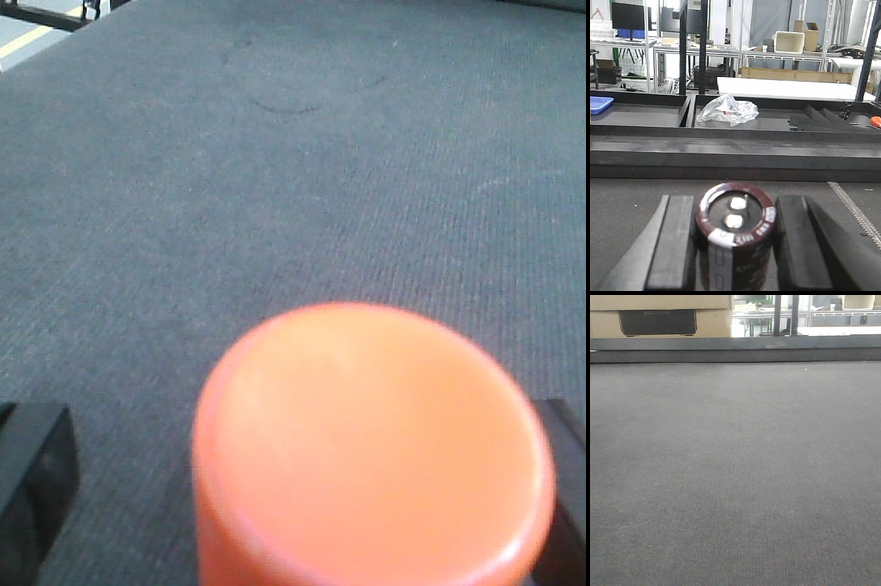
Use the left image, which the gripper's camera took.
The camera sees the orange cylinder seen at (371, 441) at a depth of 7 cm.
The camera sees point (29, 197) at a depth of 21 cm.
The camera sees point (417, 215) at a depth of 23 cm.
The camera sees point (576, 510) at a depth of 8 cm.
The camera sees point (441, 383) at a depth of 8 cm.
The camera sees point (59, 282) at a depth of 18 cm.
